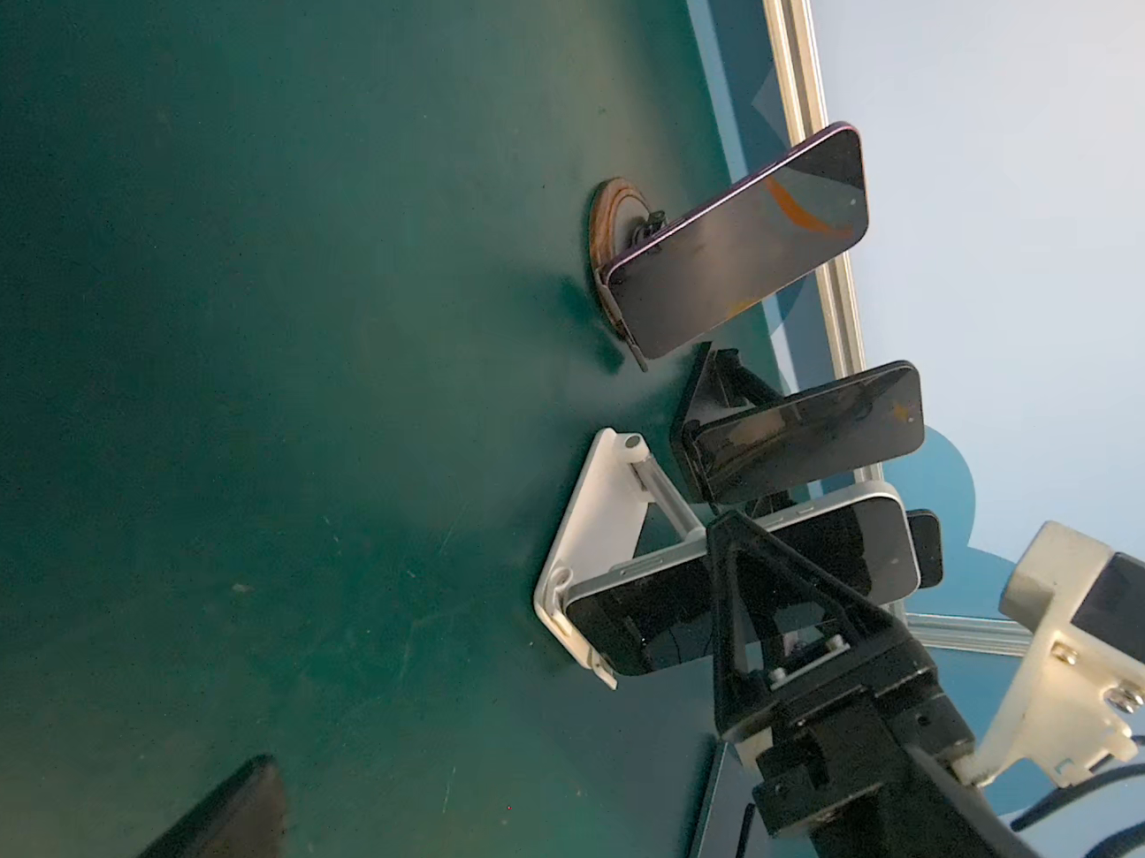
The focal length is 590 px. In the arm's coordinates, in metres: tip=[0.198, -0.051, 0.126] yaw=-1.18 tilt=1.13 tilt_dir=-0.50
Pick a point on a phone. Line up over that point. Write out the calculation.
Phone: at (788, 219)
Where the gripper would land: (210, 656)
Gap right in the picture ~ 0.216 m
Gap up in the picture ~ 0.173 m
Picture right, in the arm's axes = (cos(yaw), sin(yaw)) = (cos(-1.18), sin(-1.18)) = (0.381, -0.925)
Picture up, in the arm's axes = (-sin(yaw), cos(yaw)) = (0.925, 0.381)
Move = gap right * picture right + gap up * picture up = 0.216 * (0.381, -0.925) + 0.173 * (0.925, 0.381) = (0.242, -0.134) m
New position = tip + move = (0.198, -0.051) + (0.242, -0.134) = (0.440, -0.185) m
Distance to move = sqrt(0.242**2 + (-0.134)**2) = 0.277 m
Lined up before moving (within 0.02 m)? 0.277 >= 0.02, so no
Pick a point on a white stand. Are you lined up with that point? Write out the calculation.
White stand: at (623, 481)
Where the gripper would land: (210, 656)
Gap right in the picture ~ 0.200 m
Gap up in the picture ~ 0.047 m
Picture right, in the arm's axes = (cos(yaw), sin(yaw)) = (cos(-1.18), sin(-1.18)) = (0.381, -0.925)
Picture up, in the arm's axes = (-sin(yaw), cos(yaw)) = (0.925, 0.381)
Move = gap right * picture right + gap up * picture up = 0.200 * (0.381, -0.925) + 0.047 * (0.925, 0.381) = (0.120, -0.167) m
New position = tip + move = (0.198, -0.051) + (0.120, -0.167) = (0.318, -0.218) m
Distance to move = sqrt(0.120**2 + (-0.167)**2) = 0.206 m
Lined up (within 0.02 m)? 0.206 >= 0.02, so no
